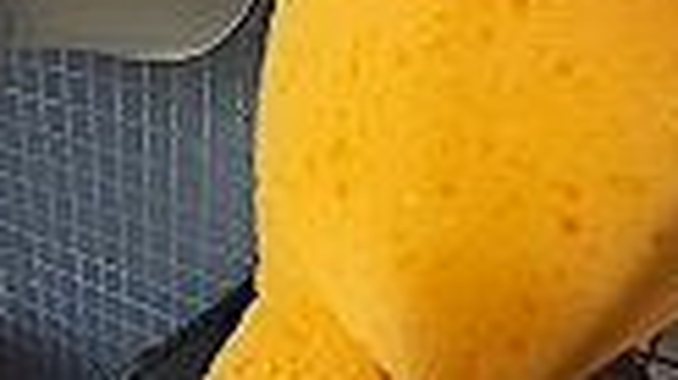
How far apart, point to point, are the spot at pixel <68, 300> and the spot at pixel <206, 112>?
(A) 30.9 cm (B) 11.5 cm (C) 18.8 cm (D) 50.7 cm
D
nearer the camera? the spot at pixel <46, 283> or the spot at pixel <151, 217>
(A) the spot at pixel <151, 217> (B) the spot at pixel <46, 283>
A
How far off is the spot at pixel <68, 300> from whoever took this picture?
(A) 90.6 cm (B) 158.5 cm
A
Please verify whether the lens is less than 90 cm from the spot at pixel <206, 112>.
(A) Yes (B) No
A
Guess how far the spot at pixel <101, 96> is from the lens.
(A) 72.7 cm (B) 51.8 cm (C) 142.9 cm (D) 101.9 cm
A
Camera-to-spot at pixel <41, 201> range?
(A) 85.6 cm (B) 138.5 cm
A
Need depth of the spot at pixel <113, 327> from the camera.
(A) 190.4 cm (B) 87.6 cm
B
